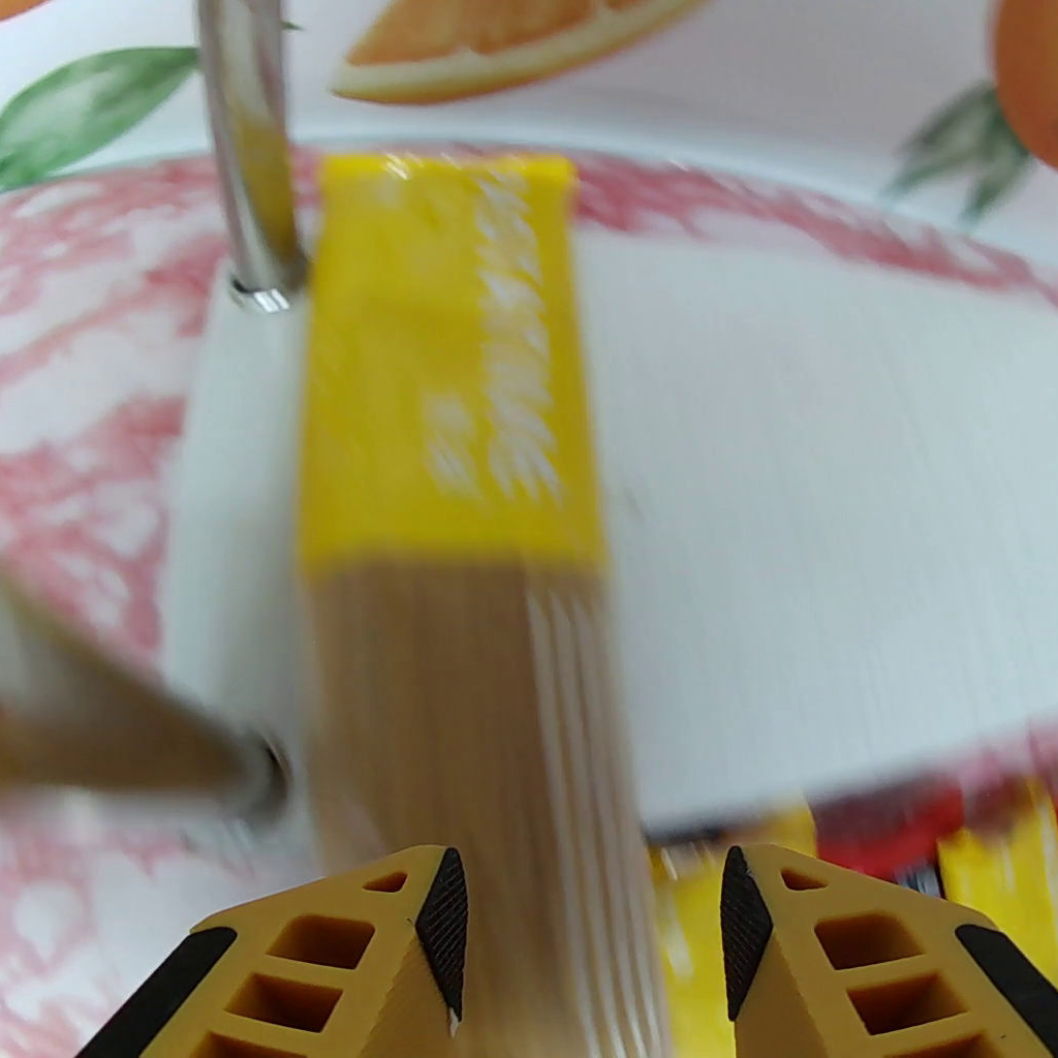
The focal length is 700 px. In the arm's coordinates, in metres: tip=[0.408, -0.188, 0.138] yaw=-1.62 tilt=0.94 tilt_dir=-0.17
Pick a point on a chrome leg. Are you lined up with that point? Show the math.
Chrome leg: pixel (250, 156)
Spot straight below the gripper: (524, 854)
Error right in the picture ~ -0.085 m
Error up in the picture ~ 0.159 m
Picture right, in the arm's axes = (cos(yaw), sin(yaw)) = (cos(-1.62), sin(-1.62)) = (-0.049, -0.999)
Picture up, in the arm's axes = (-sin(yaw), cos(yaw)) = (0.999, -0.049)
Move = error right * picture right + error up * picture up = -0.085 * (-0.049, -0.999) + 0.159 * (0.999, -0.049) = (0.163, 0.077) m
New position = tip + move = (0.408, -0.188) + (0.163, 0.077) = (0.571, -0.111) m
Distance to move = sqrt(0.163**2 + 0.077**2) = 0.180 m
Lined up (within 0.02 m)? 0.180 >= 0.02, so no
